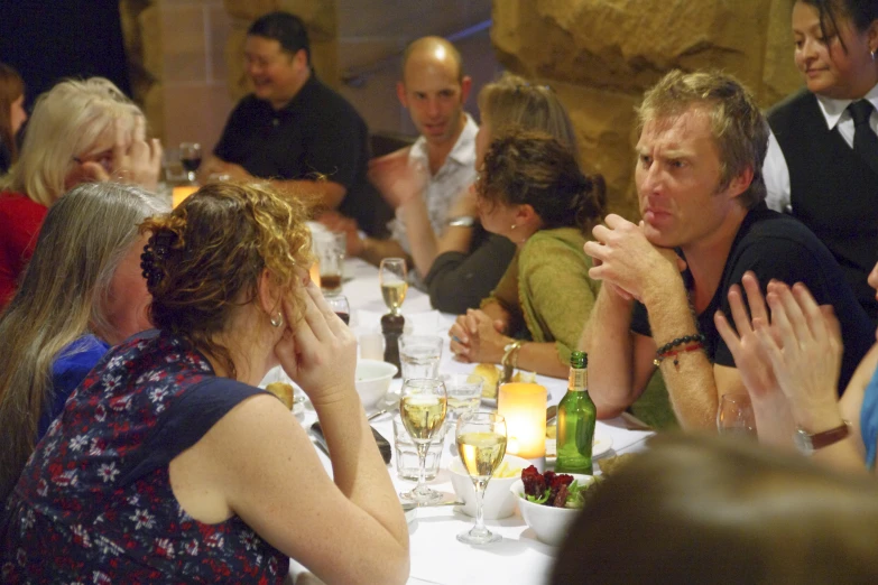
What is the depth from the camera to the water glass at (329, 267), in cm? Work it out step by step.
Edge pixels: (326, 231), (337, 295)
Physical size parallel to the image plane ~ 21.4 cm
Size in pixels = sqrt((337 - 326)**2 + (295 - 231)**2) = 65 px
Focal length ~ 970 px
Distance = focal length * physical size / size in pixels = 970 * 21.4 / 65 = 319.4 cm
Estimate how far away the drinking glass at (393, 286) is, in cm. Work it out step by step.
Edge pixels: (391, 257), (395, 315)
Physical size parallel to the image plane ~ 16.8 cm
Size in pixels = sqrt((395 - 391)**2 + (315 - 257)**2) = 58 px
Distance = focal length * physical size / size in pixels = 970 * 16.8 / 58 = 281.0 cm
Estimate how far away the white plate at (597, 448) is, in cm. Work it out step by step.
Edge pixels: (545, 445), (612, 445)
Physical size parallel to the image plane ~ 13.3 cm
Size in pixels = 612 - 545 = 67 px
Distance = focal length * physical size / size in pixels = 970 * 13.3 / 67 = 192.6 cm
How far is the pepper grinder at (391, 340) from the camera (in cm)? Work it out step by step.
Edge pixels: (403, 316), (398, 373)
Physical size parallel to the image plane ~ 15.3 cm
Size in pixels = sqrt((403 - 398)**2 + (373 - 316)**2) = 57 px
Distance = focal length * physical size / size in pixels = 970 * 15.3 / 57 = 260.4 cm
